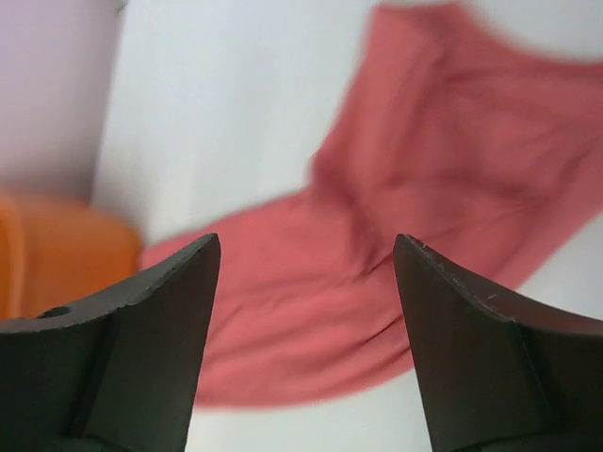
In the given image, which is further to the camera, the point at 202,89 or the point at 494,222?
the point at 202,89

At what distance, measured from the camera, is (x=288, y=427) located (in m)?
0.42

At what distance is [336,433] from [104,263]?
388 millimetres

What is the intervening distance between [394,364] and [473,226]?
15.3cm

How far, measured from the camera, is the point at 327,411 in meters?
0.39

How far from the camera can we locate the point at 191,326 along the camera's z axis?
11.7 cm

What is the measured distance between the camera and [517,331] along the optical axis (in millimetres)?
66

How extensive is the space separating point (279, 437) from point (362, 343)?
0.16m

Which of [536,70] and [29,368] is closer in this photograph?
[29,368]

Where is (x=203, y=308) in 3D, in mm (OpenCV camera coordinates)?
(-35, 28, 126)

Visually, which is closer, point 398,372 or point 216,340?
point 398,372

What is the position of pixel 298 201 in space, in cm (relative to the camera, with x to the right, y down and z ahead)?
(-0.8, -2.9, 44.2)

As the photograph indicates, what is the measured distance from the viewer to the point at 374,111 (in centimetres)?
39.7

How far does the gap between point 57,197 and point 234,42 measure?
41.7 cm

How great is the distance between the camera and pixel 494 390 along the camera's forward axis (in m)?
0.07

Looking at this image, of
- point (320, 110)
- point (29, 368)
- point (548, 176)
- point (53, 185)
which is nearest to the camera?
point (29, 368)

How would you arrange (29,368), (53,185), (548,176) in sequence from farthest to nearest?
(53,185)
(548,176)
(29,368)

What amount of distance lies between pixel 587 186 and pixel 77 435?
355 millimetres

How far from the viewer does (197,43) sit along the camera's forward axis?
570 mm

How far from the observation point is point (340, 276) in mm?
399

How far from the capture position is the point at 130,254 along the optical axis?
1.875 ft

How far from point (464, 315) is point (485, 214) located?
276 mm

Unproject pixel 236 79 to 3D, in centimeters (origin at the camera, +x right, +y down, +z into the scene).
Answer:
(-9.6, -20.5, 51.8)
